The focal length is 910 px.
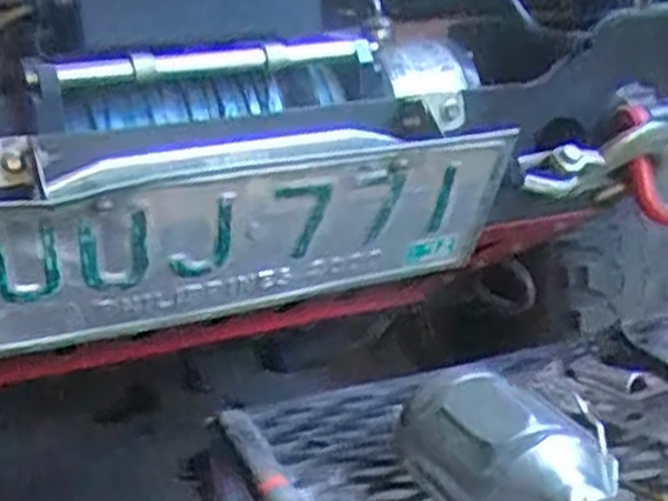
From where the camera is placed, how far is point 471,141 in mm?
644

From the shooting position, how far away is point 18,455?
1.606 meters

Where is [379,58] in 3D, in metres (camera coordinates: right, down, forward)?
(0.035, -0.147, 0.694)

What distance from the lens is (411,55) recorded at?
718mm

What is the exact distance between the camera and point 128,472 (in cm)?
159.0

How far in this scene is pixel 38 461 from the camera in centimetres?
159.3

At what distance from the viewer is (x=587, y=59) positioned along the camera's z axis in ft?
2.342

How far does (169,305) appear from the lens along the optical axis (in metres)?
0.661

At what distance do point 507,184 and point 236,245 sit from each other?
21.4 centimetres

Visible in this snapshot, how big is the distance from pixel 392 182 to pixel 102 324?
232mm

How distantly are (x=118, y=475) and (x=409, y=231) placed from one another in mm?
1081

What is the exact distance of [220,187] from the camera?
596mm

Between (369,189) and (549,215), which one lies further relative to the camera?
(549,215)

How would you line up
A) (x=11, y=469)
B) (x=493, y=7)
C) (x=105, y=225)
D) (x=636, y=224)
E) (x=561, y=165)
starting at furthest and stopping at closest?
(x=11, y=469), (x=636, y=224), (x=493, y=7), (x=561, y=165), (x=105, y=225)

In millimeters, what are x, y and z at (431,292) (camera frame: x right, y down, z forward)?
(121, 52, 1135)

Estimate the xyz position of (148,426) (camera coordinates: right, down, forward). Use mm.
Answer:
(-335, 318, 1631)

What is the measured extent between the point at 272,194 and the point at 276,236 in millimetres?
38

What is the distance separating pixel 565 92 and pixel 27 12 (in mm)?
428

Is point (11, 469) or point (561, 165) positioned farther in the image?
point (11, 469)

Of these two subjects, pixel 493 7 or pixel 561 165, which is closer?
pixel 561 165

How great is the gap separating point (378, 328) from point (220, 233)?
625 millimetres

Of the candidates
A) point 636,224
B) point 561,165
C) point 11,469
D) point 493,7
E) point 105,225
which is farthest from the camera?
point 11,469

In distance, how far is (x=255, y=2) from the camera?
0.679 meters
